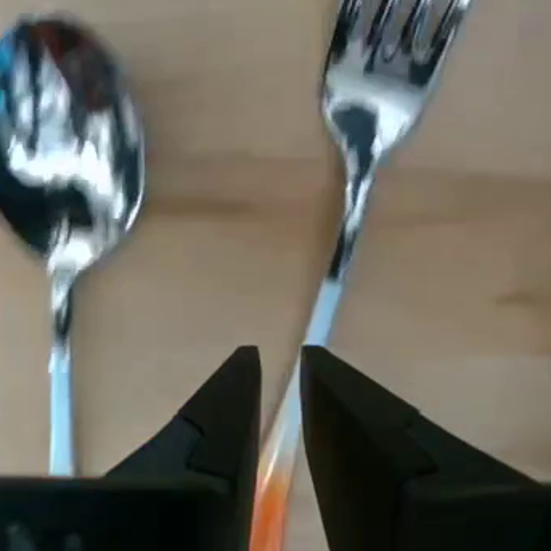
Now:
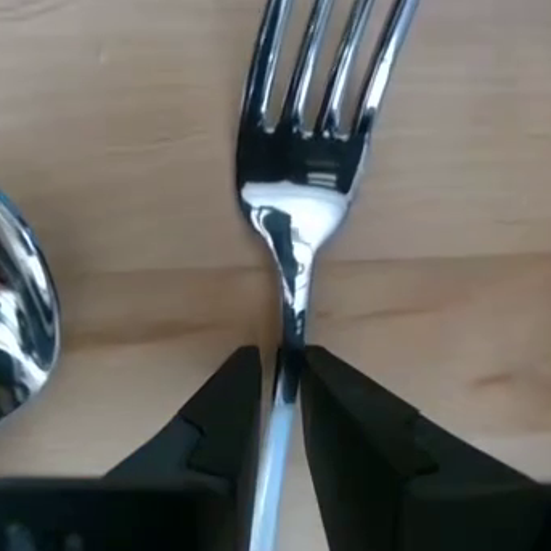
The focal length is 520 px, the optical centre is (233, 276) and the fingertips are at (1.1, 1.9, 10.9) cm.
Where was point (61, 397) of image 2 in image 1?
[138, 257]
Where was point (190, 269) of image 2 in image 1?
[267, 155]
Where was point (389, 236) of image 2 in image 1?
[445, 145]
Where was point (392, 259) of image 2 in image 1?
[445, 167]
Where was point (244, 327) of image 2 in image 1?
[308, 214]
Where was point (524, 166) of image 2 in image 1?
out of view
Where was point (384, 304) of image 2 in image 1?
[432, 209]
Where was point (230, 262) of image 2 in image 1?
[303, 154]
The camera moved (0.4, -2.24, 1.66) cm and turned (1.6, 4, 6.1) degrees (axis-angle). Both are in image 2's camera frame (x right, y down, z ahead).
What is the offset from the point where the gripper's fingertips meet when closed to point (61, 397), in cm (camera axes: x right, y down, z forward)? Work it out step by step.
Same point in image 1: (138, 257)
Lens distortion: small
With the camera's turn undone = (138, 257) rotated by (-1.6, -4, -6.1) degrees = (99, 284)
Disparity in y = 284 − 397 = -113 px
Pixels from centre = 284 − 276 = 8 px
Depth = (focal length × move down − pixels from centre × move ahead) / disparity = (520 × (-2.24) − 8 × 1.66) / (-113) = (-1164.8 − 13.28) / (-113) = -1178.08 / (-113) = 10.4 cm
Right of the camera = (x − centre x) × depth / focal length = (61 − 233) × 10.4 / 520 = -3.4 cm
Down from the camera = (y − centre y) × depth / focal length = (397 − 276) × 10.4 / 520 = 2.4 cm
From the fingertips = (right, down, depth) − fingertips = (-3.4, 2.4, 10.4) − (1.1, 1.9, 10.9) = (-4.5, 0.5, -0.5) cm
If I closed now, would that point be between the fingertips? maybe
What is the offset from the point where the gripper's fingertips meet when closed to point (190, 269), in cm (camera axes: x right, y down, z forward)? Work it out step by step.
Same point in image 1: (267, 155)
Lens distortion: small
With the camera's turn undone = (267, 155) rotated by (-1.6, -4, -6.1) degrees = (218, 169)
Disparity in y = 169 − 269 = -100 px
Pixels from centre = 169 − 276 = -107 px
Depth = (focal length × move down − pixels from centre × move ahead) / disparity = (520 × (-2.24) − (-107) × 1.66) / (-100) = (-1164.8 − (-177.62)) / (-100) = -987.18 / (-100) = 9.9 cm
Right of the camera = (x − centre x) × depth / focal length = (190 − 233) × 9.9 / 520 = -0.8 cm
Down from the camera = (y − centre y) × depth / focal length = (269 − 276) × 9.9 / 520 = -0.1 cm
From the fingertips = (right, down, depth) − fingertips = (-0.8, -0.1, 9.9) − (1.1, 1.9, 10.9) = (-1.9, -2.0, -1.0) cm
If I closed now, would that point be between the fingertips? no
